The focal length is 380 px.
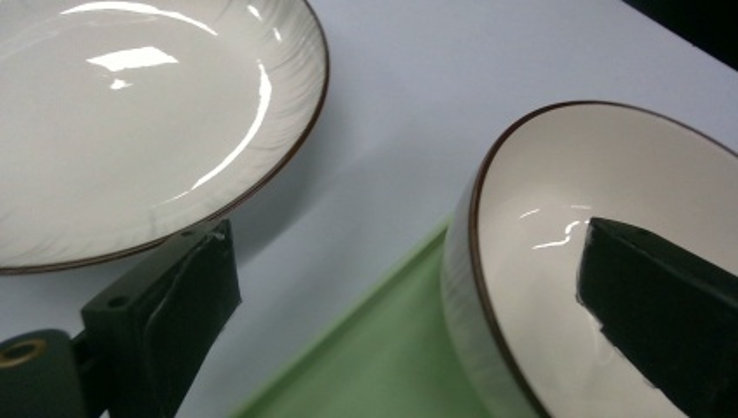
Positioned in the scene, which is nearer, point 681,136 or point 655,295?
point 655,295

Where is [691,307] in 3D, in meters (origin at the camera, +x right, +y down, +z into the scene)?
(0.055, 0.017, 0.064)

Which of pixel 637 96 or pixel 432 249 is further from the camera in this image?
pixel 637 96

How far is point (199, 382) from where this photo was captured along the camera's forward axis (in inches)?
4.88

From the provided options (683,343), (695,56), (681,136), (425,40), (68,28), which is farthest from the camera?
(695,56)

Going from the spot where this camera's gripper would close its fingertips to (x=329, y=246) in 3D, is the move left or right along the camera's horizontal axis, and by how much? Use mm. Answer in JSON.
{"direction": "left", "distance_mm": 26}

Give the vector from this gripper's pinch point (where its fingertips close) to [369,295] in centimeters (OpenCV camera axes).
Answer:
(-0.9, 2.3, 2.0)

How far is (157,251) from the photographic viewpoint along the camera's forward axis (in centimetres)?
7.2

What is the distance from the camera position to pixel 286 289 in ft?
0.47

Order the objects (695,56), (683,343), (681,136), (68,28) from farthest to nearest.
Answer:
(695,56)
(68,28)
(681,136)
(683,343)

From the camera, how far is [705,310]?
0.203 ft

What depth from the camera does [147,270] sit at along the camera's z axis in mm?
65

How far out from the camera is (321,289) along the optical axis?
0.478ft

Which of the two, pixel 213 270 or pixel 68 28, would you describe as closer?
pixel 213 270

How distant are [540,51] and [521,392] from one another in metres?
0.23

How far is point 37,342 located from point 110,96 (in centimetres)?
14.6

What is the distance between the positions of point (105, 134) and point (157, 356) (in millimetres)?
133

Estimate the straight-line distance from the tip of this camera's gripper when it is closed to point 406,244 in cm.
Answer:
4.8

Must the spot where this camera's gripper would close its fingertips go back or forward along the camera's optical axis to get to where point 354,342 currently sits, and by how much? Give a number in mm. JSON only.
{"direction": "forward", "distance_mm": 20}

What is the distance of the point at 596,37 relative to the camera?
26.3cm

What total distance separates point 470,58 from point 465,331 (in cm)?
18.4

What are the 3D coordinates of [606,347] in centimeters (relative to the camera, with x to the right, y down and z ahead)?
(9.6, 5.6, 15.1)

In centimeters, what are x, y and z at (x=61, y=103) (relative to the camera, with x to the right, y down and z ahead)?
(-13.0, -4.5, 15.9)

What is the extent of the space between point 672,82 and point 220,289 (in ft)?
1.02

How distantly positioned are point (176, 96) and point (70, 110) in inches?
1.65

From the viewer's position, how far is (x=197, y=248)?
7.4 centimetres

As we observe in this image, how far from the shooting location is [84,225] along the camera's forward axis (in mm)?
135
